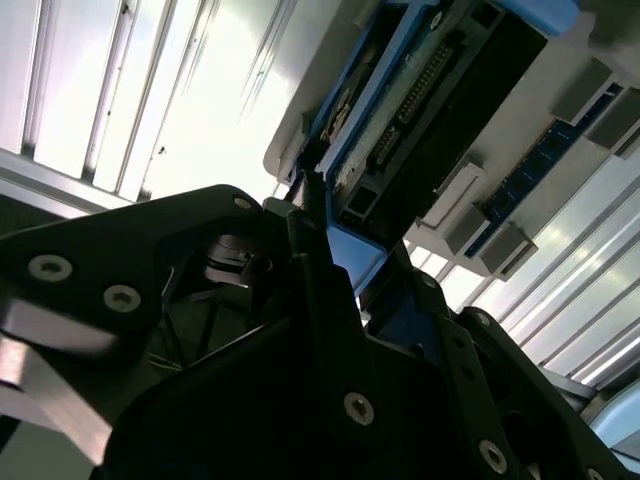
Question: How far back from the lens is pixel (x=556, y=29)? Tell me briefly.
Answer: Looks like 0.087 metres.

Question: Need depth of pixel (x=374, y=315) from the camera. Tell me briefly.
Answer: About 0.129 metres from the camera.

Question: distance camera pixel (x=345, y=193)
Answer in a sentence.
Answer: It's about 0.116 metres away.

